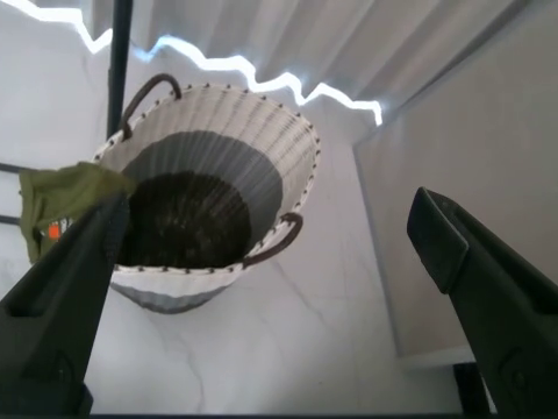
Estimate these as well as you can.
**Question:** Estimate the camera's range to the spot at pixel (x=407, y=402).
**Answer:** 111.4 cm

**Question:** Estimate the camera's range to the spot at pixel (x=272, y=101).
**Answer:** 76.7 cm

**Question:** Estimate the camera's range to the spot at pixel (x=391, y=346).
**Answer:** 116.8 cm

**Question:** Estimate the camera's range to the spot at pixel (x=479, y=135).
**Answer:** 108.2 cm

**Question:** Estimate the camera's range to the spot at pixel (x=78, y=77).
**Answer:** 110.7 cm

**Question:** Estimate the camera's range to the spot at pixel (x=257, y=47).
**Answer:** 132.3 cm

